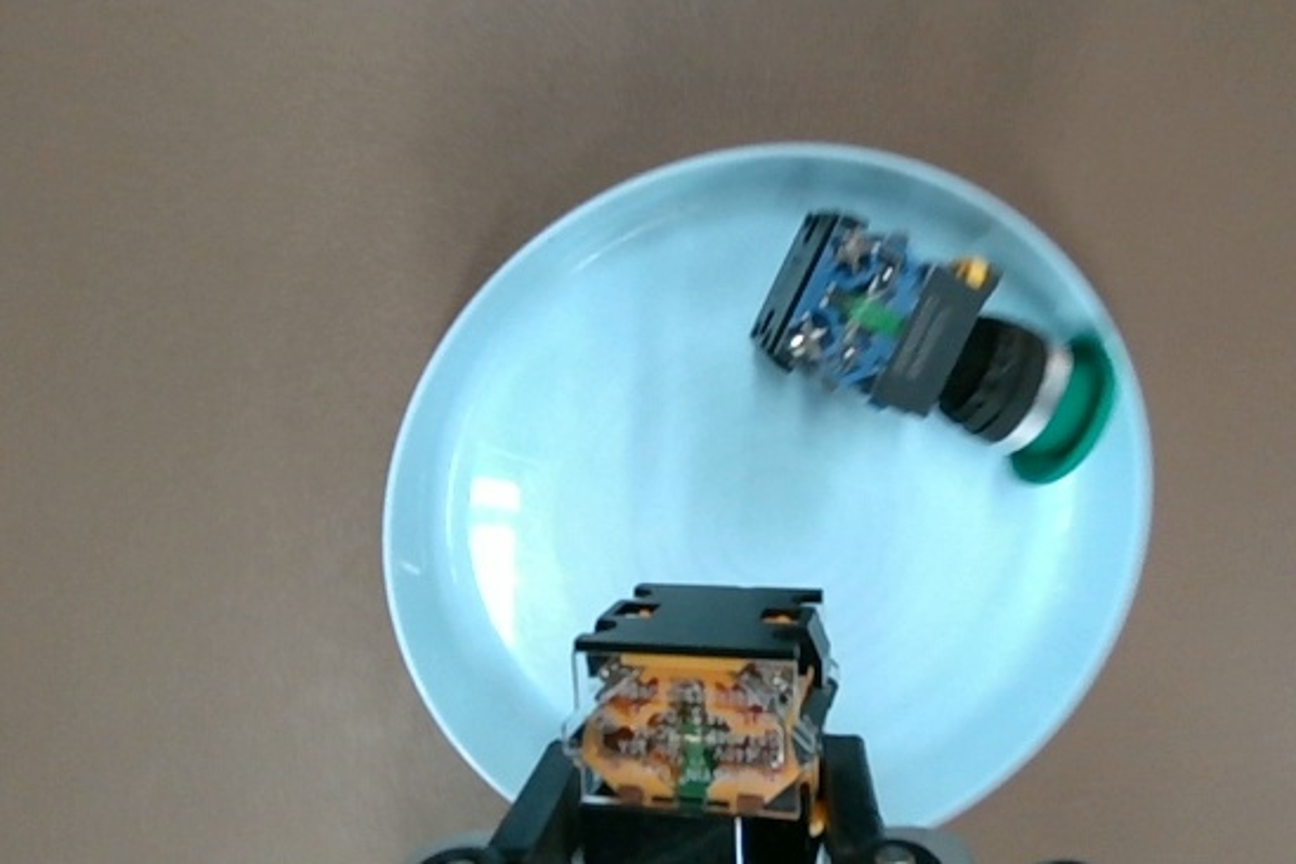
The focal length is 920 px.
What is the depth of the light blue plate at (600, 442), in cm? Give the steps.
Real span ≈ 18.0 cm
Edge pixels: (396, 452), (1148, 503)
Span in the image = sqrt((1148 - 396)^2 + (503 - 452)^2) = 754 px
Distance from the camera = focal length * real span / span in the image = 920 * 18.0 / 754 = 22.0 cm
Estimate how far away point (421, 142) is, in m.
0.195
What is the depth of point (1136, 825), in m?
0.285
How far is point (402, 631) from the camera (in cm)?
20.5
